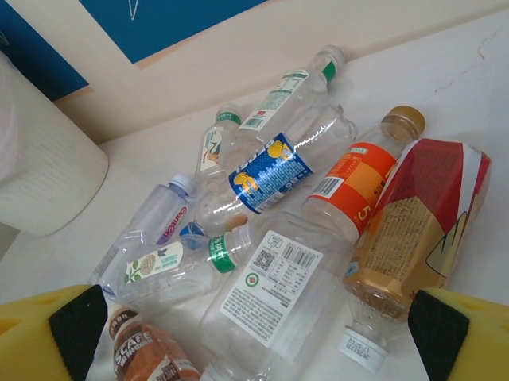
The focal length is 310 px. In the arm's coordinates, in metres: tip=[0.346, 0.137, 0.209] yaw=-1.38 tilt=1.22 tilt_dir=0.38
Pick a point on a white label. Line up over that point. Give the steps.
White label: pixel (267, 289)
Going straight down, the gripper lands: below the picture
Offset right in the picture ≈ -0.062 m
Offset up in the picture ≈ 0.072 m
Picture right, in the arm's axes = (cos(yaw), sin(yaw)) = (cos(-1.38), sin(-1.38)) = (0.190, -0.982)
Picture up, in the arm's axes = (-sin(yaw), cos(yaw)) = (0.982, 0.190)
Move = offset right * picture right + offset up * picture up = -0.062 * (0.190, -0.982) + 0.072 * (0.982, 0.190) = (0.059, 0.075) m
Goal = tip + move = (0.346, 0.137) + (0.059, 0.075) = (0.405, 0.212) m
Length of the move = sqrt(0.059^2 + 0.075^2) = 0.095 m
Already lined up (within 0.02 m)? 0.095 >= 0.02, so no
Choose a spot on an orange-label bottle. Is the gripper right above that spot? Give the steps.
Orange-label bottle: pixel (352, 186)
Going straight down, the gripper lands: below the picture
Offset right in the picture ≈ 0.026 m
Offset up in the picture ≈ 0.144 m
Picture right, in the arm's axes = (cos(yaw), sin(yaw)) = (cos(-1.38), sin(-1.38)) = (0.190, -0.982)
Picture up, in the arm's axes = (-sin(yaw), cos(yaw)) = (0.982, 0.190)
Move = offset right * picture right + offset up * picture up = 0.026 * (0.190, -0.982) + 0.144 * (0.982, 0.190) = (0.146, 0.002) m
Goal = tip + move = (0.346, 0.137) + (0.146, 0.002) = (0.492, 0.139) m
Length of the move = sqrt(0.146^2 + 0.002^2) = 0.146 m
Lined up (within 0.02 m)? 0.146 >= 0.02, so no
